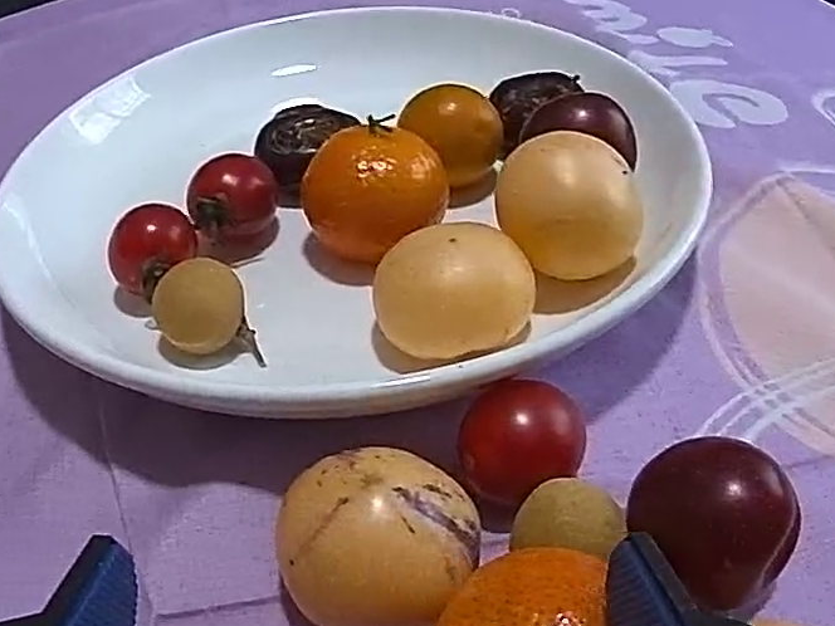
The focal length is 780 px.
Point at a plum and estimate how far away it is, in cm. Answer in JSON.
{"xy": [717, 519], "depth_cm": 14.4}
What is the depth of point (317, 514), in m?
0.157
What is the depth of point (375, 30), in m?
0.353
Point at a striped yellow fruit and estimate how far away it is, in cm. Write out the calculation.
Position in the image: (377, 557)
Opposite edges: (274, 543), (481, 543)
Apparent size = 481 - 274 = 207 px
Physical size ~ 4.4 cm
Distance = focal length * physical size / apparent size = 780 * 4.4 / 207 = 16.6 cm
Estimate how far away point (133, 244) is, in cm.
23.3
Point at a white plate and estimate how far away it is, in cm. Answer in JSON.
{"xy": [145, 117], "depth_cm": 32.2}
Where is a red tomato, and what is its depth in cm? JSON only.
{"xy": [522, 444], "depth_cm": 17.7}
